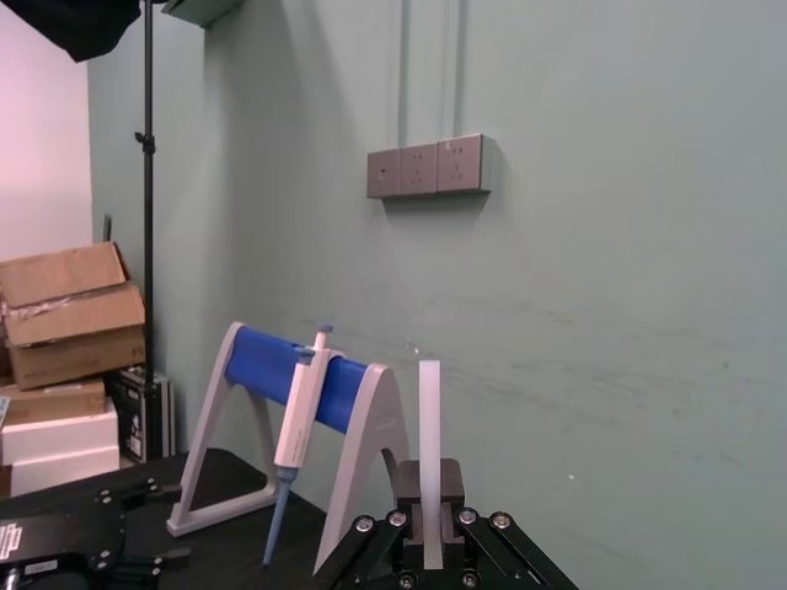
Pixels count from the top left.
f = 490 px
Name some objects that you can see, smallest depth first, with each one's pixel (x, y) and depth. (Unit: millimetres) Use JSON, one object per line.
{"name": "blue and white pipette stand", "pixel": [359, 402], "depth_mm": 451}
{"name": "white pipette", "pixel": [309, 374], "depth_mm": 480}
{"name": "wall power socket", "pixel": [460, 165], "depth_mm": 783}
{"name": "black case", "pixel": [146, 433], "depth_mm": 1143}
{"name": "cardboard box", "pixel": [5, 472], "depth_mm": 1436}
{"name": "white box", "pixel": [22, 443], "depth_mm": 1452}
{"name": "white box", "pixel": [28, 476], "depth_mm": 1464}
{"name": "cardboard box", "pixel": [59, 402], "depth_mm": 1527}
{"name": "cardboard box", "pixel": [75, 314], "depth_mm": 1590}
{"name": "cardboard box", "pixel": [5, 365], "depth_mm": 1782}

